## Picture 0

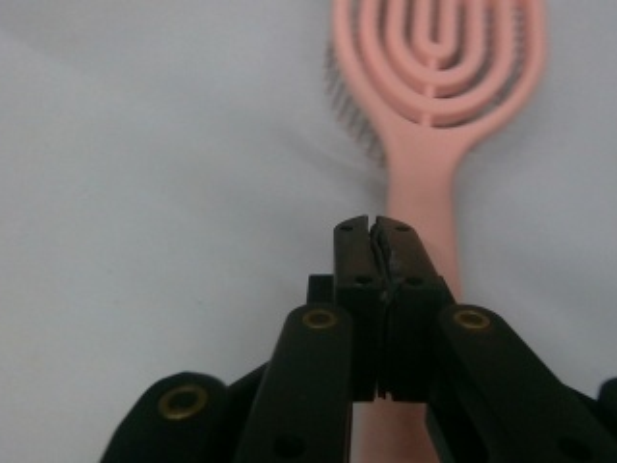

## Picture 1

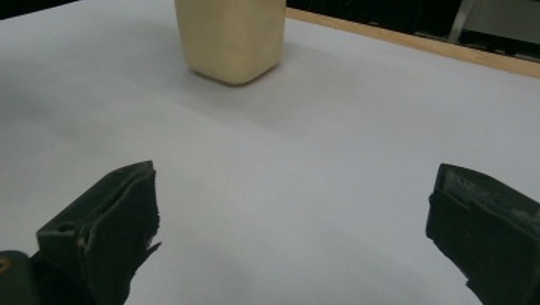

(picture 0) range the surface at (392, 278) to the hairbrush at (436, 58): 8.8 cm.
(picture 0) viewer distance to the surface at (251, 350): 13.1 cm.
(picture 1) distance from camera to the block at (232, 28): 27.4 cm.
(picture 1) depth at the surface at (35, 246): 17.7 cm.
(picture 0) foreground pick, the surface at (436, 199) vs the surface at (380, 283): The surface at (380, 283).
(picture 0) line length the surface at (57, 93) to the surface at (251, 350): 12.6 cm.
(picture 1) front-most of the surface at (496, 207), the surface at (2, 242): The surface at (496, 207).
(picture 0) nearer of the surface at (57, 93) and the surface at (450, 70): The surface at (450, 70).
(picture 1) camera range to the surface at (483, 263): 7.5 cm.
